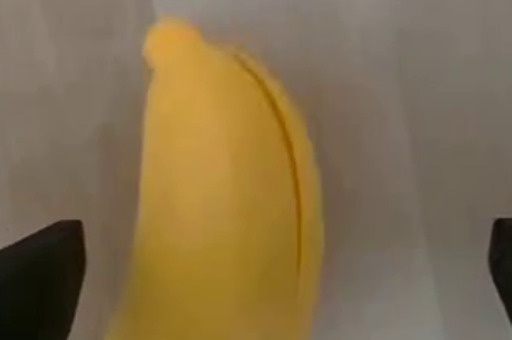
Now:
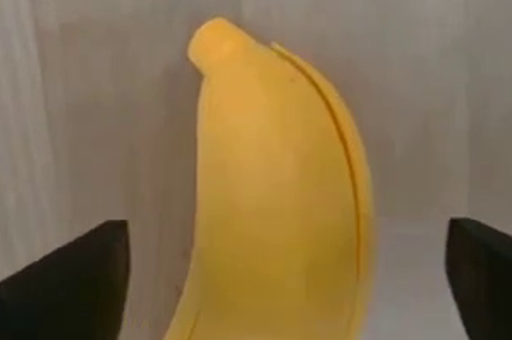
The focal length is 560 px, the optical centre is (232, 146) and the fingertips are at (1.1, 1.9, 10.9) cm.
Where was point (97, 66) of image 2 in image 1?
[31, 128]
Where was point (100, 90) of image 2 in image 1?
[36, 153]
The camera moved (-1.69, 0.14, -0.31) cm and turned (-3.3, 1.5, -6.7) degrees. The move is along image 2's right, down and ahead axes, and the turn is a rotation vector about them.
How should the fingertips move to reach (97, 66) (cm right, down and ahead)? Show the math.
Same point in image 1: (31, 128)
Lens distortion: small
Without the rotation = (31, 128) rotated by (3.3, -1.5, 6.7) degrees = (19, 71)
Parallax in x = 19 - 97 = -78 px
Pixels from centre = 19 - 232 = -213 px
Depth = (focal length · move right - pixels from centre · move ahead) / parallax = (560 · (-1.69) - (-213) · (-0.31)) / (-78) = (-946.4 - 66.03) / (-78) = -1012.43 / (-78) = 13.0 cm
Right of the camera = (x - centre x) · depth / focal length = (97 - 232) · 13.0 / 560 = -3.1 cm
Down from the camera = (y - centre y) · depth / focal length = (66 - 146) · 13.0 / 560 = -1.9 cm
Offset = (right, down, depth) - fingertips = (-3.1, -1.9, 13.0) - (1.1, 1.9, 10.9) = (-4.2, -3.8, 2.1) cm
Between the fingers? no
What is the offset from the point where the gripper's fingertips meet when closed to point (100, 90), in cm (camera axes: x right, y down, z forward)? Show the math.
Same point in image 1: (36, 153)
Lens distortion: small
Without the rotation = (36, 153) rotated by (3.3, -1.5, 6.7) degrees = (21, 97)
Parallax in x = 21 - 100 = -79 px
Pixels from centre = 21 - 232 = -211 px
Depth = (focal length · move right - pixels from centre · move ahead) / parallax = (560 · (-1.69) - (-211) · (-0.31)) / (-79) = (-946.4 - 65.41) / (-79) = -1011.81 / (-79) = 12.8 cm
Right of the camera = (x - centre x) · depth / focal length = (100 - 232) · 12.8 / 560 = -3.0 cm
Down from the camera = (y - centre y) · depth / focal length = (90 - 146) · 12.8 / 560 = -1.3 cm
Offset = (right, down, depth) - fingertips = (-3.0, -1.3, 12.8) - (1.1, 1.9, 10.9) = (-4.1, -3.2, 1.9) cm
Between the fingers? no
